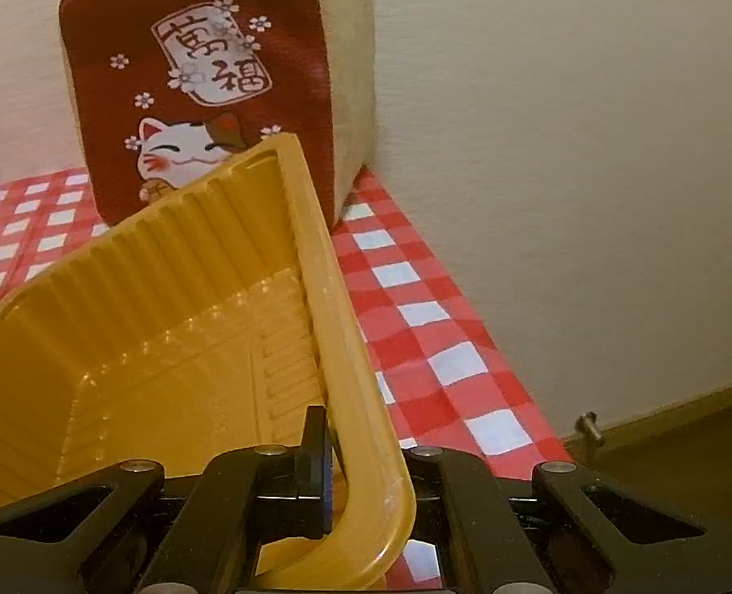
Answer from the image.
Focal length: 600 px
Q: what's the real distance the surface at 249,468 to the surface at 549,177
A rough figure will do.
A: ~83 cm
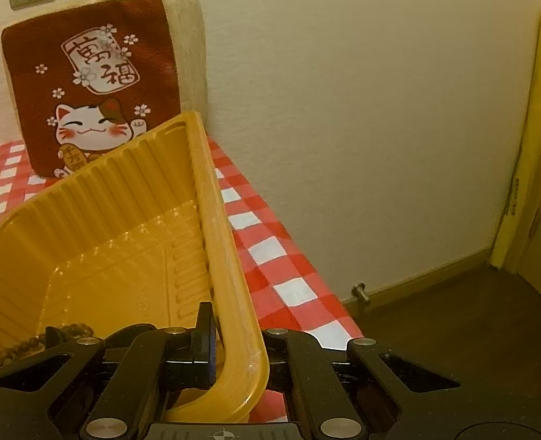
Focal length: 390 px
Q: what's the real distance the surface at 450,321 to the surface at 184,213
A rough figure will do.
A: ~124 cm
